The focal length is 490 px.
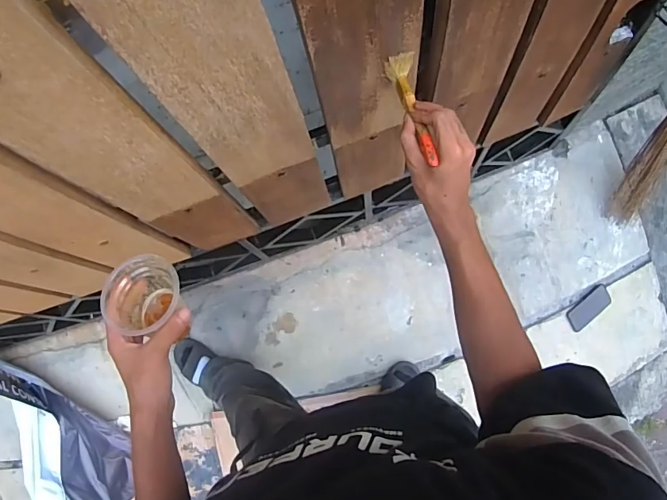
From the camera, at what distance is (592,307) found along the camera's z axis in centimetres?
142.6

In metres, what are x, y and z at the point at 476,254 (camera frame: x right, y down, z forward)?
(0.155, 0.007, 0.515)

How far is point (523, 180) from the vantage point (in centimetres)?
144.0

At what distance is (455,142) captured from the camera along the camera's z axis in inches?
20.12

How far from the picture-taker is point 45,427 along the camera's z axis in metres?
1.41

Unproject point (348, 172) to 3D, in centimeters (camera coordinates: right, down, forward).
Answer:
(3.0, -14.4, 90.9)

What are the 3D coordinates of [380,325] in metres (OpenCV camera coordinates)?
(0.142, 0.222, 1.431)

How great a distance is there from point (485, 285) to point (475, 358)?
0.08 m

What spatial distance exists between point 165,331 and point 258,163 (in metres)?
0.33

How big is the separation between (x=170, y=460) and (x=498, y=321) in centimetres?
35.8

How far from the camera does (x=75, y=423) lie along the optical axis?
4.656ft

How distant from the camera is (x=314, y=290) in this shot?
145.6 cm

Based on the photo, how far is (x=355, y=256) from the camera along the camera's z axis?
1450mm

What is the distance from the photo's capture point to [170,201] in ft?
2.38

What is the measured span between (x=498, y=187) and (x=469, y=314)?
1049mm

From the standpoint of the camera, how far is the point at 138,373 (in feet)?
1.49
